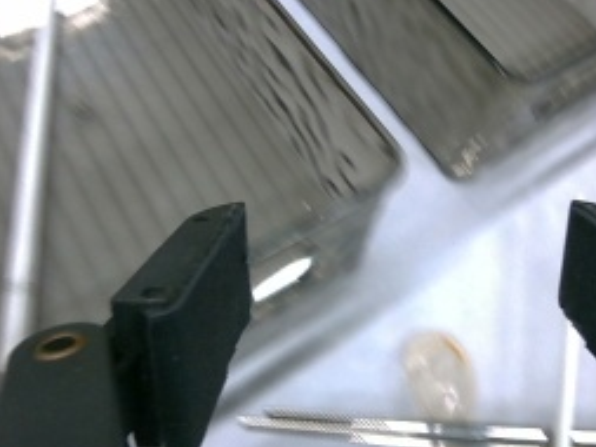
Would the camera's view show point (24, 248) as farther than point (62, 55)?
No

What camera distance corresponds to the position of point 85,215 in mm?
228

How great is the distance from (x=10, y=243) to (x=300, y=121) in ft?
0.412

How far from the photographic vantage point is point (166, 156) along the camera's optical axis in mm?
241

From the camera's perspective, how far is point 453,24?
0.597 feet

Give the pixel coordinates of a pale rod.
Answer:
(27, 175)

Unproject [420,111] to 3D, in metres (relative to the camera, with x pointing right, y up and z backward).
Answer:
(0.058, 0.052, -0.232)

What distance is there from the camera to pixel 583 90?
22.7 centimetres

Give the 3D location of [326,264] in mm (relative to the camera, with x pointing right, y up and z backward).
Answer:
(11, -15, -192)

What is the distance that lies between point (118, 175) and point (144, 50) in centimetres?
7.3

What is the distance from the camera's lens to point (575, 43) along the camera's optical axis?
277 mm

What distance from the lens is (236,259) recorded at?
9.4 centimetres

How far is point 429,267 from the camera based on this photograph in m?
0.222

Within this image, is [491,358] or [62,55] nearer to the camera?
[491,358]

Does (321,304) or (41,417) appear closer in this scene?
(41,417)

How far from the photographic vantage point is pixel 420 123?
0.777ft

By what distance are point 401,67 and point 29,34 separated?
18.6 cm

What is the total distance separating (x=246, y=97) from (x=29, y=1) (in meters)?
0.128
